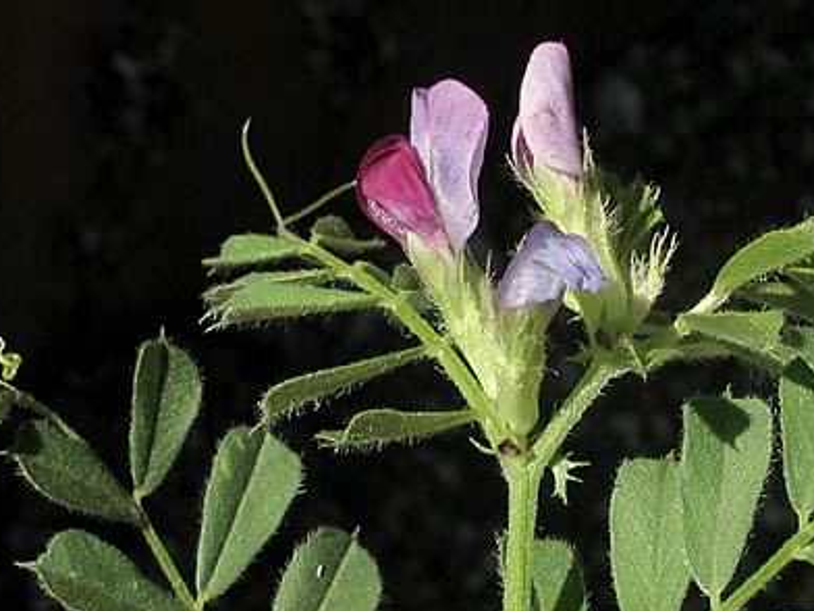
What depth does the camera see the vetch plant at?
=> About 22.3 centimetres.
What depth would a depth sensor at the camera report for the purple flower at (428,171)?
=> About 20.2 centimetres.
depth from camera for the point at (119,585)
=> About 22.1 centimetres.
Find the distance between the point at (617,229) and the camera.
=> About 20.0 centimetres.
